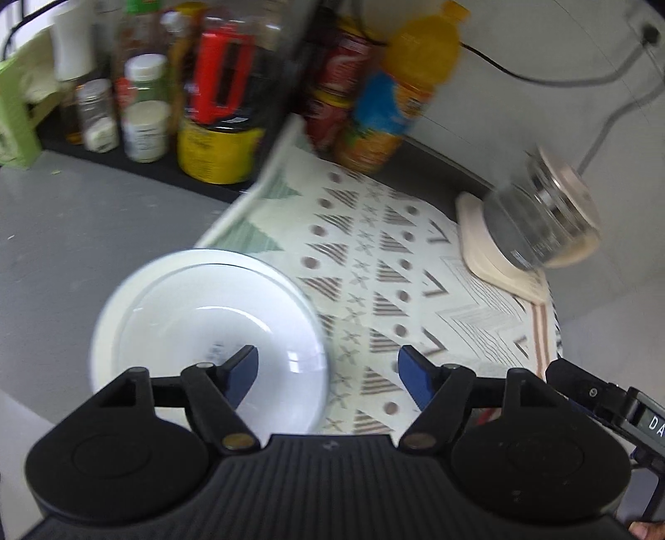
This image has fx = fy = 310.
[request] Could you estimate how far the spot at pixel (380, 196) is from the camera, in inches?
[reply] 17.0 inches
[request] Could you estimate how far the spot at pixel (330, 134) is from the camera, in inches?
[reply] 16.1 inches
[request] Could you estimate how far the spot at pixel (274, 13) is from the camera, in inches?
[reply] 7.4 inches
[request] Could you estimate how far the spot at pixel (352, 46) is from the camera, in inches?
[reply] 11.5 inches
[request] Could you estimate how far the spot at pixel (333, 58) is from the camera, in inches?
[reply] 12.1 inches
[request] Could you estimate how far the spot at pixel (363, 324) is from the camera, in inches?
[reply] 13.2 inches
